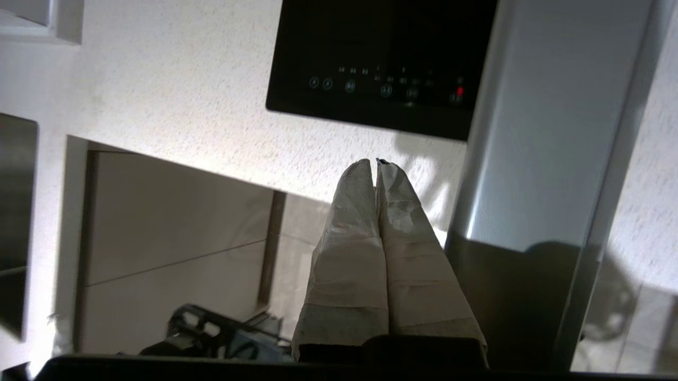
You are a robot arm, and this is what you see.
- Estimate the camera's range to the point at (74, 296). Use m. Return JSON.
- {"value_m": 0.768}
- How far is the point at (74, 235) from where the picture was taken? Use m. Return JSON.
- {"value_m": 0.742}
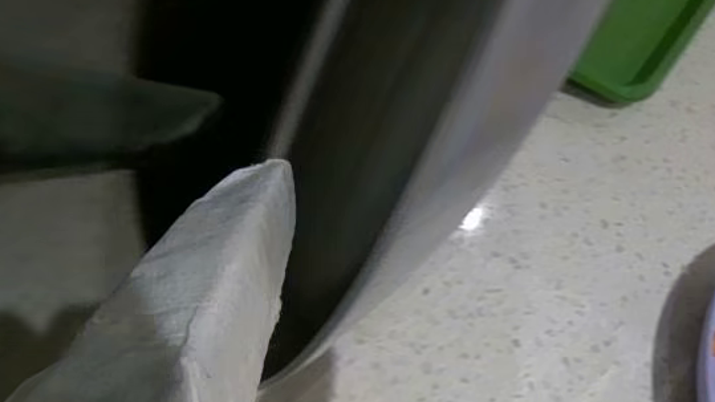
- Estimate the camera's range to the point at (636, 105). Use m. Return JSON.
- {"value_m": 0.371}
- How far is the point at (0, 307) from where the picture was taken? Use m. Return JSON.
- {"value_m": 0.244}
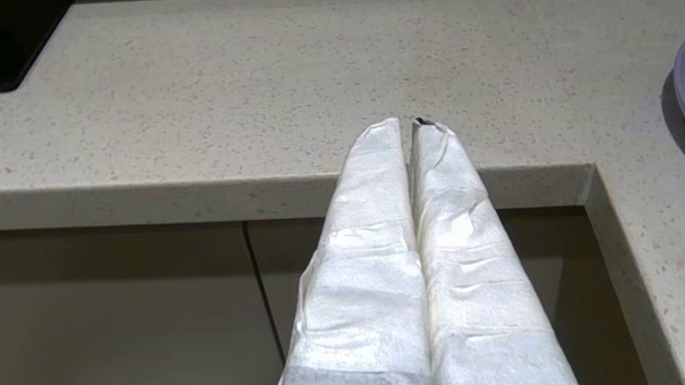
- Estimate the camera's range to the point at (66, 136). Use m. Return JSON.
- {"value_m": 0.393}
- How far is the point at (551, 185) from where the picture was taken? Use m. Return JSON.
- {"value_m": 0.339}
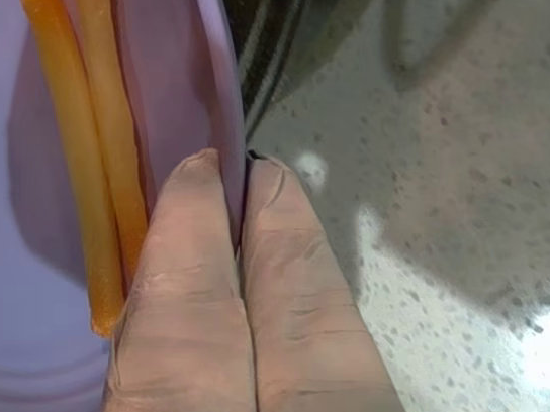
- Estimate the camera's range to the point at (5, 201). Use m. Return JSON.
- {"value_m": 0.163}
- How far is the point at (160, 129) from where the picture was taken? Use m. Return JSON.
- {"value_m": 0.133}
